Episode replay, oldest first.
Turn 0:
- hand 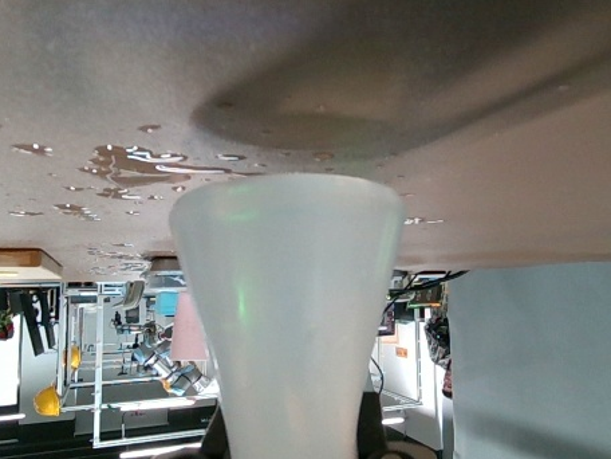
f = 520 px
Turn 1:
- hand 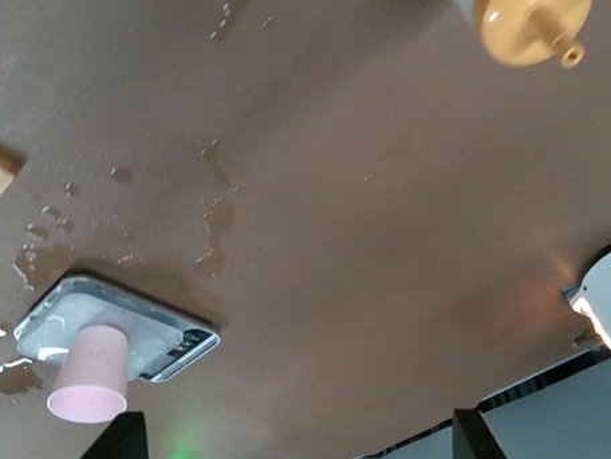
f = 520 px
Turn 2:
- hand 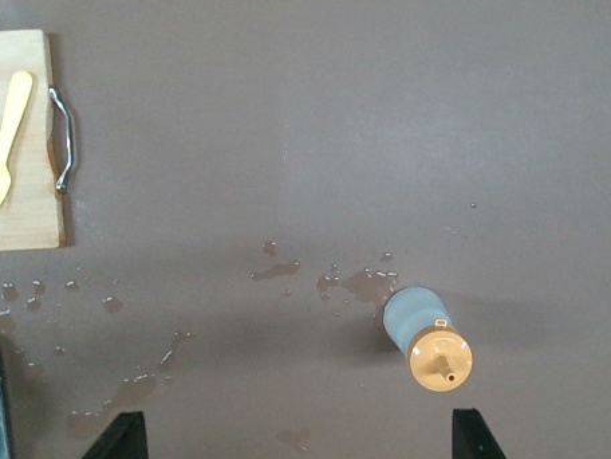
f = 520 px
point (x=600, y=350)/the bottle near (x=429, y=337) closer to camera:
the bottle near (x=429, y=337)
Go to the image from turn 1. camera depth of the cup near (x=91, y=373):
535 millimeters
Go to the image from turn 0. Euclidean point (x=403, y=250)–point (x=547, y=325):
1353 millimeters
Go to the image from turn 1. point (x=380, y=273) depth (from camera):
631 millimeters
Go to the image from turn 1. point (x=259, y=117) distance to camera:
458 millimeters
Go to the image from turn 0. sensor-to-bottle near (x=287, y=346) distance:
125 millimeters
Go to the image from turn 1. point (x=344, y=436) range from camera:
985 millimeters
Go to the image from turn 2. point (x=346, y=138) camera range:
580 millimeters
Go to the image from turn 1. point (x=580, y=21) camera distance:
244 millimeters
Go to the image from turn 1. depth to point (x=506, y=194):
549 millimeters
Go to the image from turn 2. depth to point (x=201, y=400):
612 millimeters
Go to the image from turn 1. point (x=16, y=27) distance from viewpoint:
387 millimeters
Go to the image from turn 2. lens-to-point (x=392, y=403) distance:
599 millimeters
